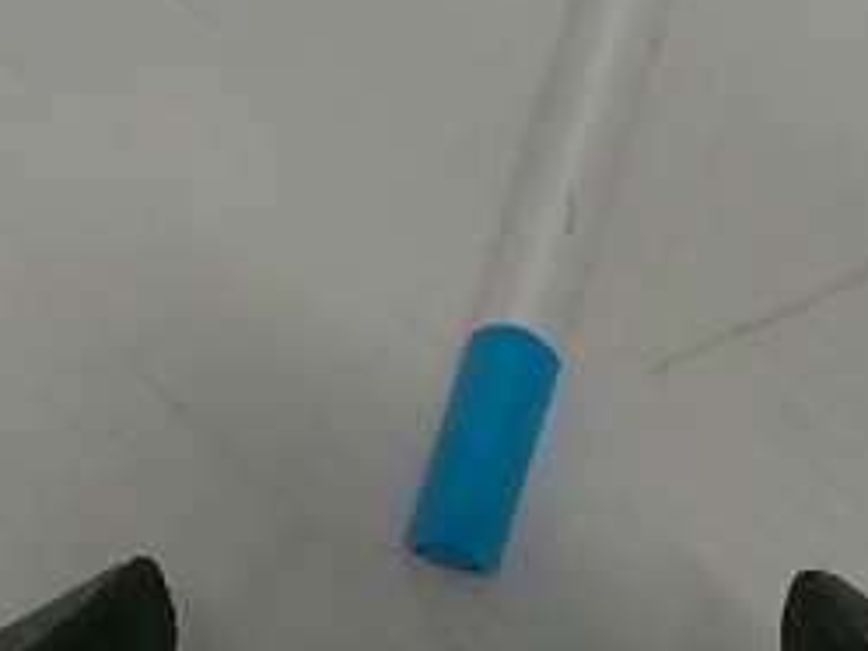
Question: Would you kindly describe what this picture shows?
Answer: A slim, translucent whitish tube or pen-like object with a bright blue end lies on a pale, scuffed surface, with two dark gripper tips at the bottom corners.

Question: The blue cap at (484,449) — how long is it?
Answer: 3.2cm

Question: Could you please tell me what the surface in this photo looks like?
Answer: It is a plain, pale greyish surface with some scuffs and faint marks.

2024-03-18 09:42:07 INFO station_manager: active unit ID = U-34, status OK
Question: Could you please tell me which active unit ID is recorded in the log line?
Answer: The active unit ID in the log line is U-34.

